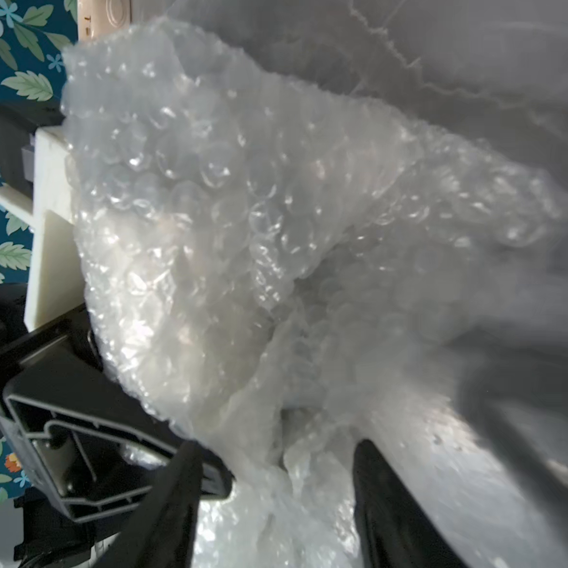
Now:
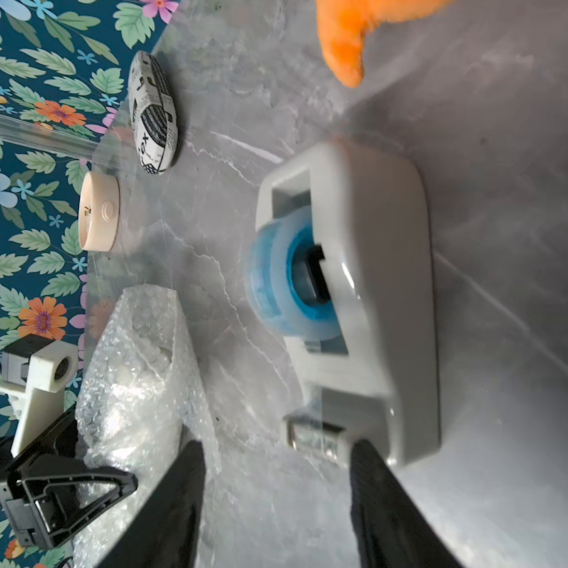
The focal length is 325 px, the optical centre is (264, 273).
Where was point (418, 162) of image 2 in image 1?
out of view
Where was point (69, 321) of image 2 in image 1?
hidden
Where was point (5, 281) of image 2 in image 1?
hidden
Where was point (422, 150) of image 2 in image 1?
out of view
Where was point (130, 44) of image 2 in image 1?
out of view
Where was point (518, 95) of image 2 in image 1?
out of view
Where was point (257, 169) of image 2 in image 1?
out of view
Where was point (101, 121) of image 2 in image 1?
out of view
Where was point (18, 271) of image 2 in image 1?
hidden
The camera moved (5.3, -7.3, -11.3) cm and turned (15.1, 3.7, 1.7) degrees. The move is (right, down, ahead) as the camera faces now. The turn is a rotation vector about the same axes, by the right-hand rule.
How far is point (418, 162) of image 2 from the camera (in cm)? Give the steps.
In image 1: out of view, so can't triangulate
Depth by eye ≈ 13.7 cm
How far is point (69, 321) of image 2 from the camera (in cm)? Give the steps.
In image 1: hidden, so can't triangulate
Depth by eye ≈ 76.9 cm
